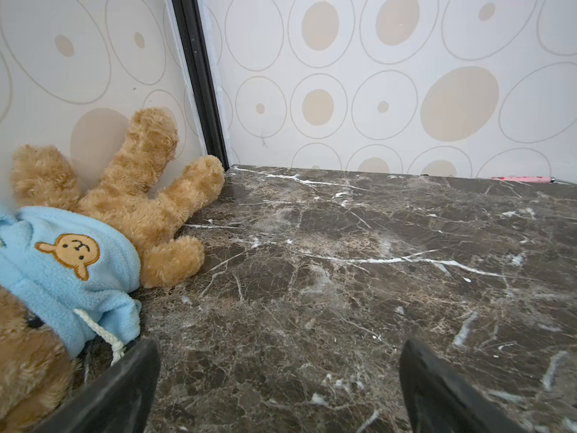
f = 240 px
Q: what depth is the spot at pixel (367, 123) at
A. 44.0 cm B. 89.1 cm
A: A. 44.0 cm
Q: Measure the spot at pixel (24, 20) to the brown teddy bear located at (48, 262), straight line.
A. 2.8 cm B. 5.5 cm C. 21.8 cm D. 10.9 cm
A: C. 21.8 cm
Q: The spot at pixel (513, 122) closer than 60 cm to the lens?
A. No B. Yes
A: B. Yes
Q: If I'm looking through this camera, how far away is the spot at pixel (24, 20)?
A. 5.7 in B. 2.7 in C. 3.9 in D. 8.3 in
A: D. 8.3 in
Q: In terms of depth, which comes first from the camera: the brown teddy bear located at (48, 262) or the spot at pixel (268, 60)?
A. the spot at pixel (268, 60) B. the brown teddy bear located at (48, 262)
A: B. the brown teddy bear located at (48, 262)
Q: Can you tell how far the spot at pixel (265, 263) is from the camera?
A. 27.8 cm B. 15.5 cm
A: A. 27.8 cm
